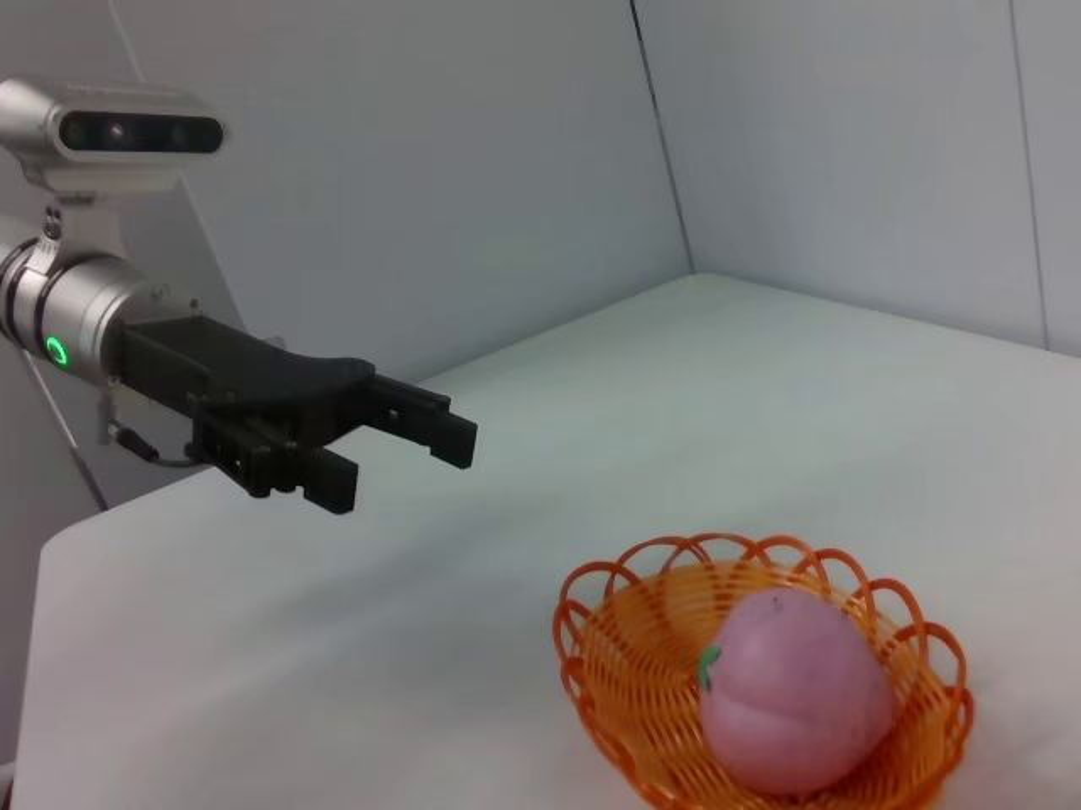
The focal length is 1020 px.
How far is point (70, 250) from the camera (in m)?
0.438
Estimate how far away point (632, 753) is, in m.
0.351
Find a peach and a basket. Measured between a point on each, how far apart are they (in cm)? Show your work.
Peach: at (794, 689), depth ≈ 32.0 cm
Basket: at (625, 630), depth ≈ 41.4 cm
Difference across the image ≈ 4.6 cm
Depth difference = 41.4 - 32.0 = 9.4 cm
Distance = √(difference across the image² + depth difference²) = √(4.6² + 9.4²) = 10.5 cm
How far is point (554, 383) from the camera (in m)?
0.783
